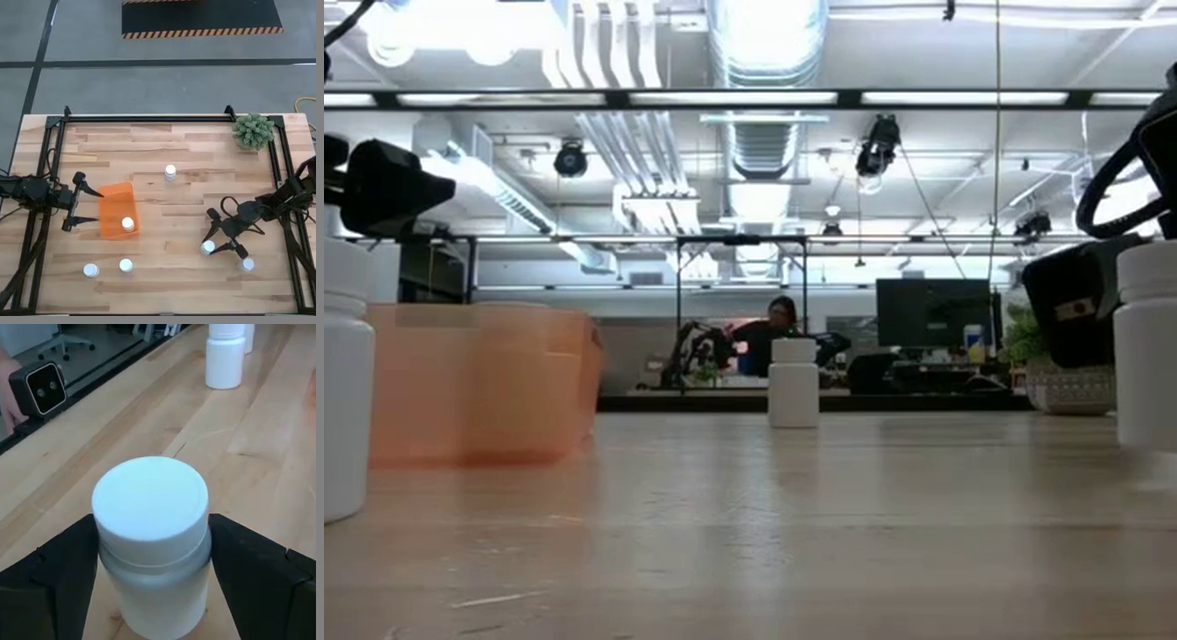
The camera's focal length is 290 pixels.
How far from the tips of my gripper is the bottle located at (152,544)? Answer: About 2 centimeters
